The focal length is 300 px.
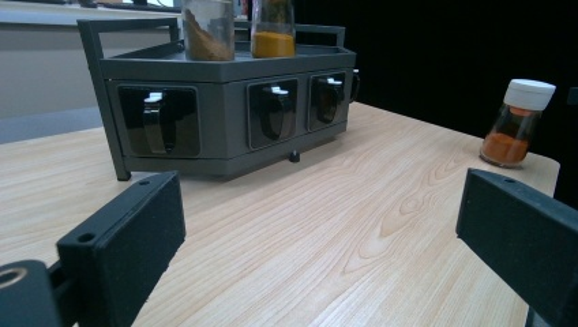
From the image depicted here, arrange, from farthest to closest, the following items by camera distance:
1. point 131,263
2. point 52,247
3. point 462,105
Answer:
point 462,105
point 52,247
point 131,263

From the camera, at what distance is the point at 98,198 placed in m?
0.329

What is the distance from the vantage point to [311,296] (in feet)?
0.744

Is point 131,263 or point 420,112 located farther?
point 420,112

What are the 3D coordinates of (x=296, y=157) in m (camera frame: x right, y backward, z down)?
(0.010, -0.431, -0.010)

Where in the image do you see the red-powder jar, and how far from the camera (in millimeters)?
[515,123], 436 millimeters

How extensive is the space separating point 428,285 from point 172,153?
285 millimetres

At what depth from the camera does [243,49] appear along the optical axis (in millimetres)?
520

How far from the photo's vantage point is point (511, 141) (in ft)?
1.456

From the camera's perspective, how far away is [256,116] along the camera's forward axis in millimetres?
348

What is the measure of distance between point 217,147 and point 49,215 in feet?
0.590

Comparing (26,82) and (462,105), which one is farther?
(26,82)

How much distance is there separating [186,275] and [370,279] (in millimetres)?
150

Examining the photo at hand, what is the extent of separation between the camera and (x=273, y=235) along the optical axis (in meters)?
0.289

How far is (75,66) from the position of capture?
135.6 centimetres

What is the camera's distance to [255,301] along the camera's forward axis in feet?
0.720

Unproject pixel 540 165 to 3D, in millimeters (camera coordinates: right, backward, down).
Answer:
(414, -485, 2)

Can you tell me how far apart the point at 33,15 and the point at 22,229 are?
1339 mm
